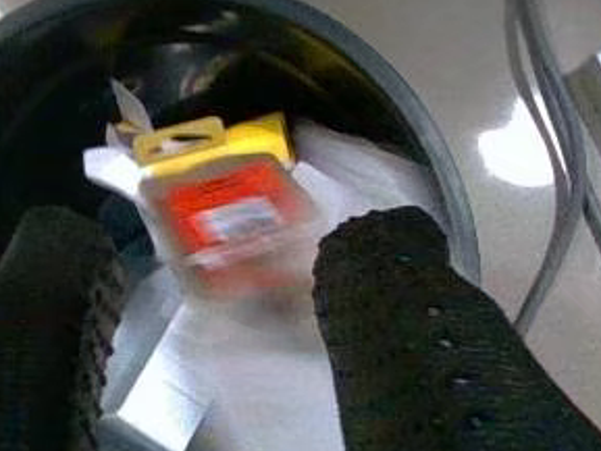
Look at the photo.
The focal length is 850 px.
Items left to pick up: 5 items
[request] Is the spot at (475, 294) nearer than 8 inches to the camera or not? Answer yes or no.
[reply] Yes
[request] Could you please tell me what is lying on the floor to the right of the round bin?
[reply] Some grey cables
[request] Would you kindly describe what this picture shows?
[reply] Two dark, textured gripper fingers reach into a round black bin holding a blurry red-and-yellow package and some white and silvery waste, with grey cables on the shiny floor beside it.
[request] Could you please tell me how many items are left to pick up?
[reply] 5 items
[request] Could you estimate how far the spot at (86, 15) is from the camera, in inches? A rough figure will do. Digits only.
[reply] 13
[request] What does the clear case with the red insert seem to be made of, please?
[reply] Transparent plastic
